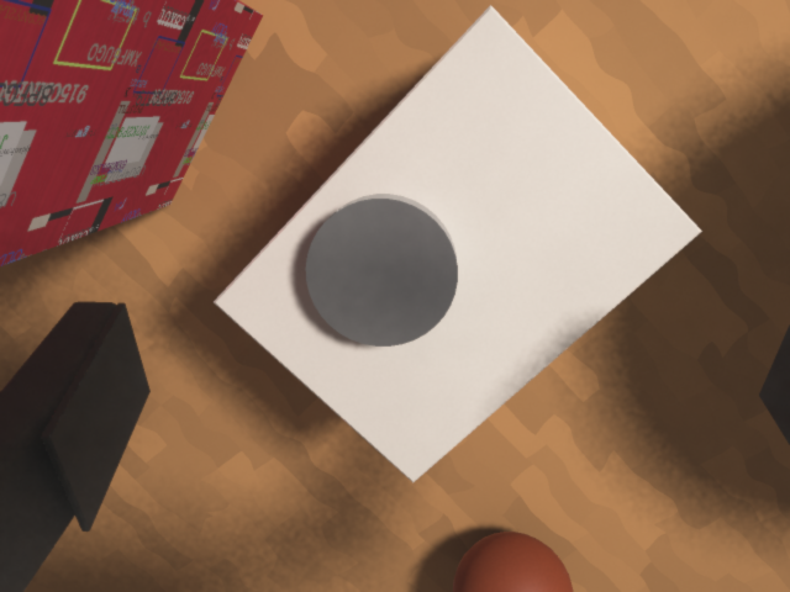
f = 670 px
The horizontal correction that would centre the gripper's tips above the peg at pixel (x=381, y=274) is 1.6cm.
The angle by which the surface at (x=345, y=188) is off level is 0 deg.
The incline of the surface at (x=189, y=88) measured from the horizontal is 90 deg.
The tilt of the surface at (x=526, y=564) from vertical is 23 deg.
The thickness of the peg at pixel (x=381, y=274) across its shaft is 3.3cm.
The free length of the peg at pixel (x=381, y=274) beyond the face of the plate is 0.8cm.
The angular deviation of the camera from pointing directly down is 16 deg.
